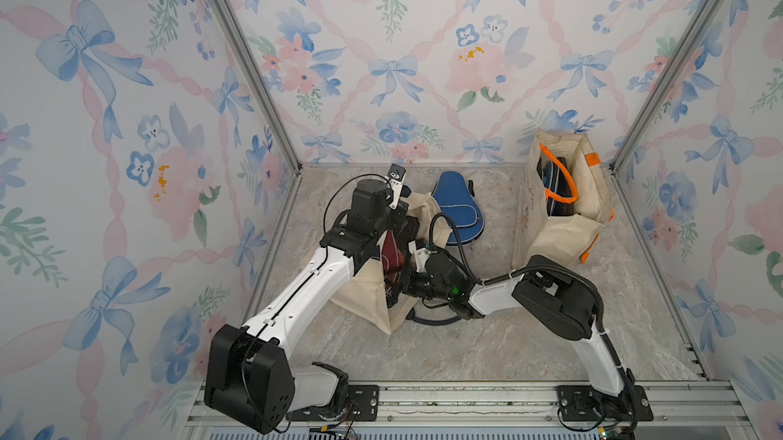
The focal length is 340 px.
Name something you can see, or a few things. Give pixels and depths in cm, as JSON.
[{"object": "aluminium front rail frame", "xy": [396, 407], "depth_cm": 76.5}, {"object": "dark items in orange bag", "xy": [554, 180], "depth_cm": 93.2}]
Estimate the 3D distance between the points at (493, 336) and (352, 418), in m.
0.375
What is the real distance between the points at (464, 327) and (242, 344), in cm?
55.5
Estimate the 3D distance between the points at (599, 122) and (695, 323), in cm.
65.1
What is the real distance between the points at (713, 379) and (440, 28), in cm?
113.4
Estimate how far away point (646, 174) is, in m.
1.103
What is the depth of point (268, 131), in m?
1.094
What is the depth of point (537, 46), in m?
0.931
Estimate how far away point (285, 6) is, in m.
0.845
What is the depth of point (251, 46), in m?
0.918
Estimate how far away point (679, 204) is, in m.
0.954
